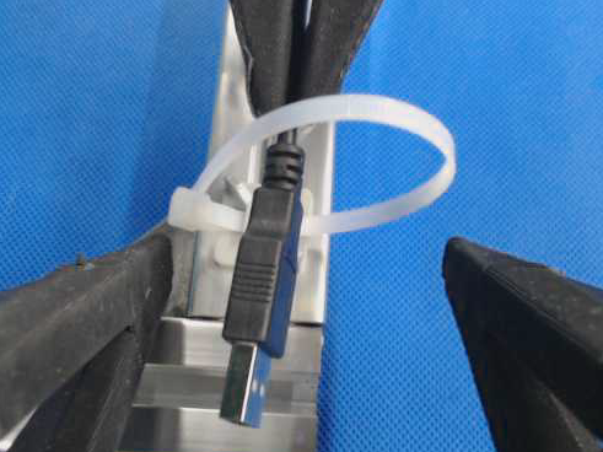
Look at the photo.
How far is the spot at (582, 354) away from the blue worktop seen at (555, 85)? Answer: about 14.9 cm
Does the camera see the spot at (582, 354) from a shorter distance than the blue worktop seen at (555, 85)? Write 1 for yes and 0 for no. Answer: 1
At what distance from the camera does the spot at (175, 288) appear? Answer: about 16.8 cm
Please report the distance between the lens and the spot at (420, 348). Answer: about 19.1 cm
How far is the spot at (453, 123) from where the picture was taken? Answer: about 21.7 cm
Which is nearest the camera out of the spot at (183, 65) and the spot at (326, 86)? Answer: the spot at (326, 86)
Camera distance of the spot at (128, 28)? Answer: about 22.5 cm
